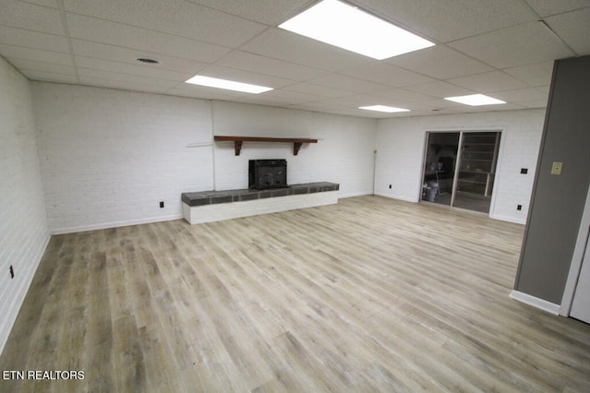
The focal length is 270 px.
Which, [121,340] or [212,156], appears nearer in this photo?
[121,340]

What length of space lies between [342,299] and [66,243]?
4.04 meters

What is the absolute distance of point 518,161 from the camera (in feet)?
18.0

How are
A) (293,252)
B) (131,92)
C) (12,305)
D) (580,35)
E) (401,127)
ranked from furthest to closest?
1. (401,127)
2. (131,92)
3. (293,252)
4. (12,305)
5. (580,35)

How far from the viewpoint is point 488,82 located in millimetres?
3180

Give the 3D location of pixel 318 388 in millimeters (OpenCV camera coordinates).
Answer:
(145, 1213, 1676)

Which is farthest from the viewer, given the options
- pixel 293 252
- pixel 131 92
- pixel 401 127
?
pixel 401 127

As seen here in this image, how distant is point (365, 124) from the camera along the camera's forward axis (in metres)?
7.94

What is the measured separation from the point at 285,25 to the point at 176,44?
1.01m

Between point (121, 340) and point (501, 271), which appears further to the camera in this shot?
point (501, 271)

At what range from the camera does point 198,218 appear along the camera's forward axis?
493 cm

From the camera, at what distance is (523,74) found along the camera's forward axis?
110 inches

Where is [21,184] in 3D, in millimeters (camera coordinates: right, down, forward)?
(-3042, -139, 2951)

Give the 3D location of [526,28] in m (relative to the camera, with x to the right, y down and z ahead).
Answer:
(1.51, -1.10, 1.74)

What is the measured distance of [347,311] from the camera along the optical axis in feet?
8.13

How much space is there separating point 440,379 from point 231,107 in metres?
5.32

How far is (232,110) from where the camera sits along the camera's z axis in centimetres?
549

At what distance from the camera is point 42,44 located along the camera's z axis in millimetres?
2279

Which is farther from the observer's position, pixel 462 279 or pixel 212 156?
pixel 212 156

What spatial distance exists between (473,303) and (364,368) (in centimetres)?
155

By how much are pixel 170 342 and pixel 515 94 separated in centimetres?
521

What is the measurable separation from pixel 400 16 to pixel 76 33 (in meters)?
2.35

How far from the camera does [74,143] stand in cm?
417
